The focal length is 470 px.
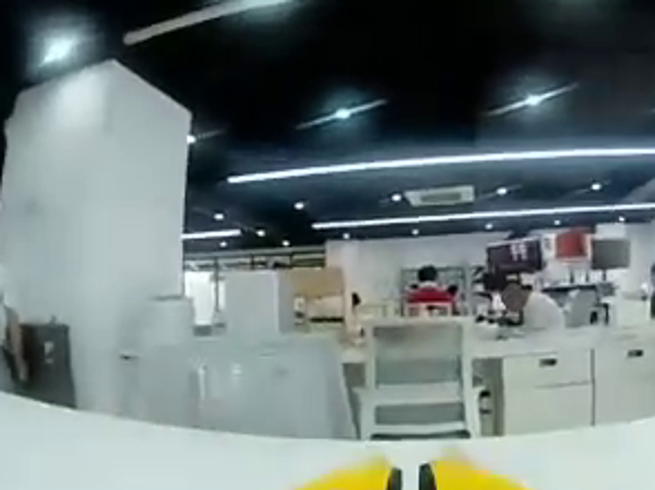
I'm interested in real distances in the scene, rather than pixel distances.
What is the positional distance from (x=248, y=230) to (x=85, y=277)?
109.79 inches

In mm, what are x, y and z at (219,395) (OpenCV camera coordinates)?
(-227, 303, 912)

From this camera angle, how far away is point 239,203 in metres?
5.10

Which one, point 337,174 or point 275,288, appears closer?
point 275,288

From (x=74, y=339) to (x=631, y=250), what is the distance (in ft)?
18.21

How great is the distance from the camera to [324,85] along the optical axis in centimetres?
378.1

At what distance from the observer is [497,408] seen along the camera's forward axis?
1909mm

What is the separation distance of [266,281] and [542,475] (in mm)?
1818

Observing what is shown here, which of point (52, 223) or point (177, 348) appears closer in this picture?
point (177, 348)

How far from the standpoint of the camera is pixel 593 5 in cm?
246.7

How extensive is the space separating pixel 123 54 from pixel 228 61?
2.850 feet

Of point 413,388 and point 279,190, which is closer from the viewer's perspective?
point 413,388

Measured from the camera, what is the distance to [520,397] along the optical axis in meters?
1.81

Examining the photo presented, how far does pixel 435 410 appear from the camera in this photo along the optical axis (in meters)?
1.82

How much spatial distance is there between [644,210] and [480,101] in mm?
2600

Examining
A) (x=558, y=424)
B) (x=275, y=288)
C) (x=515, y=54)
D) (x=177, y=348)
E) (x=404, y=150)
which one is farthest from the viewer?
(x=404, y=150)

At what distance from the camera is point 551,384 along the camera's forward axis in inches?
70.31

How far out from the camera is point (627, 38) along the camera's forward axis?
107.61 inches

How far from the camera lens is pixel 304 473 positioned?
1.829 ft

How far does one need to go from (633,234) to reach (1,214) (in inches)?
241.89

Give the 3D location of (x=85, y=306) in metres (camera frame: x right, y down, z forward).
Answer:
(-1.378, 0.345, 2.402)

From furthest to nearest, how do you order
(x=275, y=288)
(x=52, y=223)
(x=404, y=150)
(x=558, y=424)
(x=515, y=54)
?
(x=404, y=150), (x=515, y=54), (x=52, y=223), (x=275, y=288), (x=558, y=424)

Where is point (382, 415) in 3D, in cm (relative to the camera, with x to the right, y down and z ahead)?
(20.6, 69.7, 182.9)
